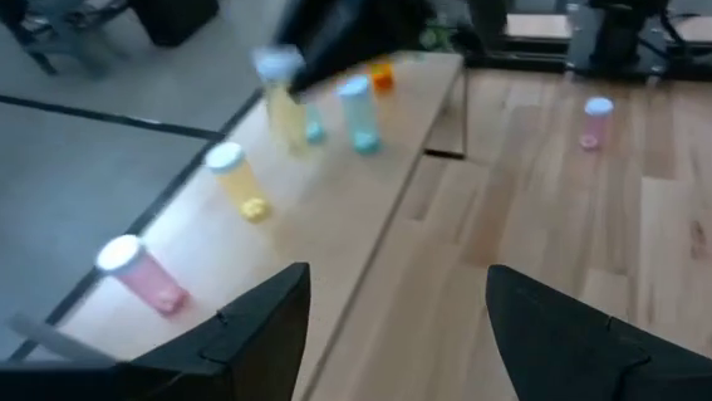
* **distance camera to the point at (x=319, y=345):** 251 mm.
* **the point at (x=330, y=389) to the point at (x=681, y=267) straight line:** 358 mm.
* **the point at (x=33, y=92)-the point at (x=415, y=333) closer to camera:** The point at (x=415, y=333).
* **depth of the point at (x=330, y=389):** 374 mm.
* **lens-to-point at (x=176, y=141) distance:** 2221 mm.
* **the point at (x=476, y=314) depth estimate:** 392 mm.
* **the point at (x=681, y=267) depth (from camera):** 379 mm.
